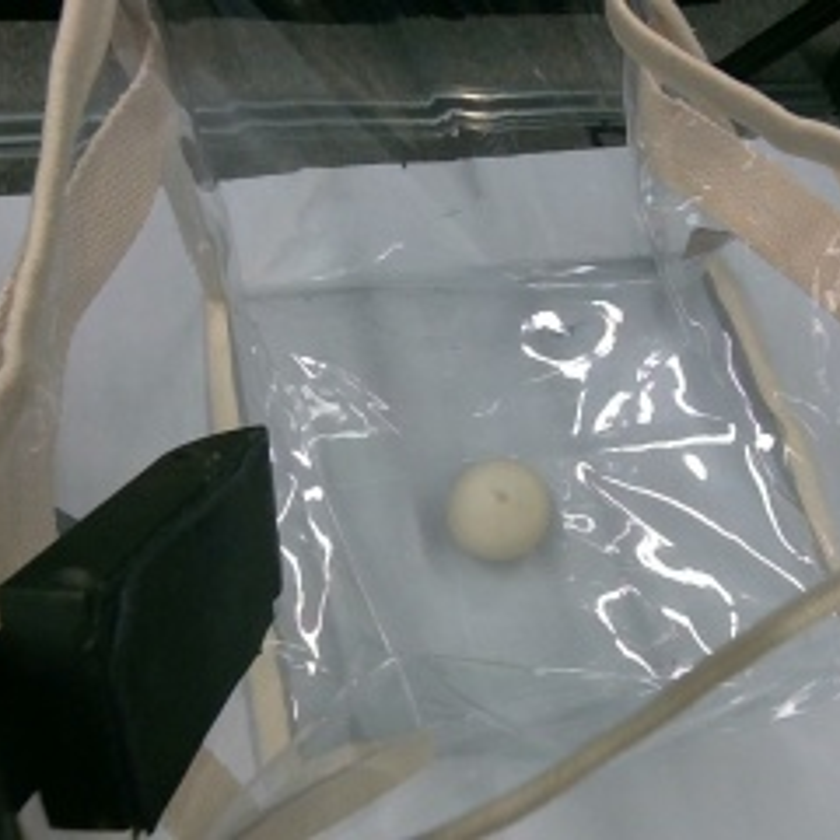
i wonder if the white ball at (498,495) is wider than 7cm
No.
